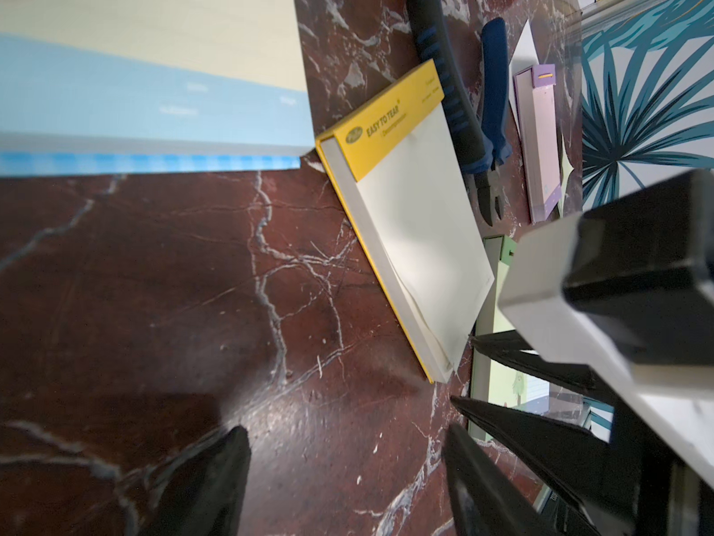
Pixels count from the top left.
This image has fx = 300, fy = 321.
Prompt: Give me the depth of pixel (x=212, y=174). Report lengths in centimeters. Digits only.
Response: 9.6

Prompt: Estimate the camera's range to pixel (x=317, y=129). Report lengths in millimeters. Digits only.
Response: 127

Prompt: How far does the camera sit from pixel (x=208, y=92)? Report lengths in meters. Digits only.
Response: 0.082

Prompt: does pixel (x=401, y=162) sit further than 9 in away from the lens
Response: no

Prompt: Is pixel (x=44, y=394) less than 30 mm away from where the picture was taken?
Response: no

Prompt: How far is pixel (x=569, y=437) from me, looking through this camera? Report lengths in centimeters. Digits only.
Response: 12.5

